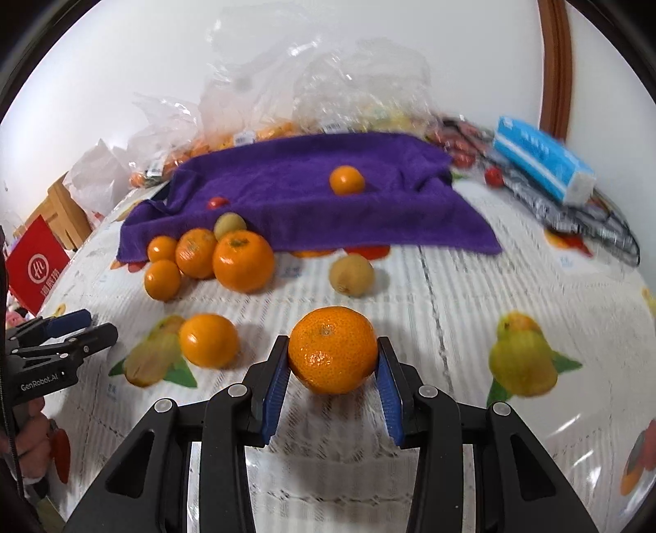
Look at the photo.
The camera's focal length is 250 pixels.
> How wide do my fingers need to spread to hold the yellow-green fruit? In centimeters, please. Roughly is fine.
3 cm
> Compare the depth of the purple towel and the bench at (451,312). Which is farther?
The purple towel
> Checking: how far is the yellow-green fruit from my camera right now? In centimeters, please. Roughly is fine.
15 cm
